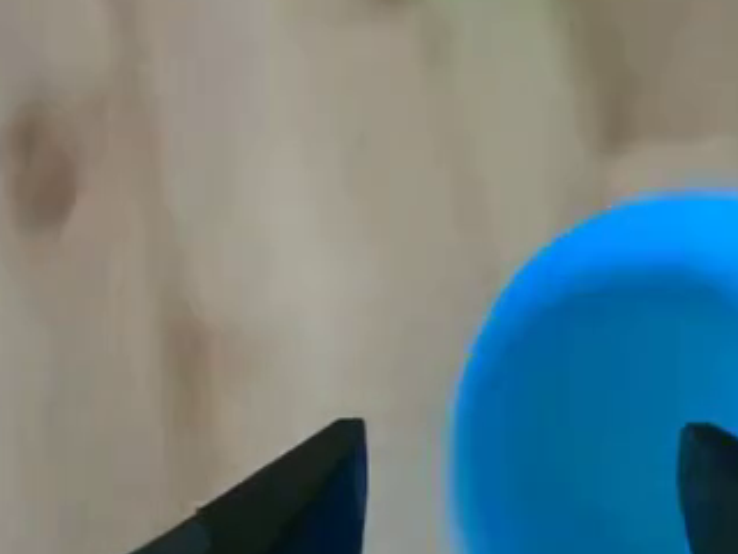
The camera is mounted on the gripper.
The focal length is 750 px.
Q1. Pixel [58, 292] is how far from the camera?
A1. From where the picture was taken, pixel [58, 292] is about 20 cm away.

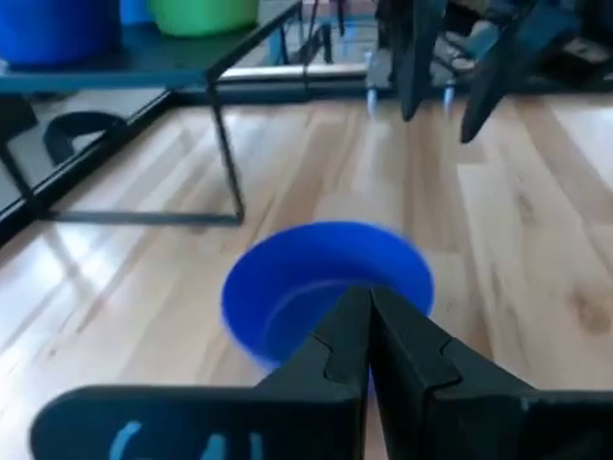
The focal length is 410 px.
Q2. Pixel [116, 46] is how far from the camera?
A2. From where the picture was taken, pixel [116, 46] is about 37 cm away.

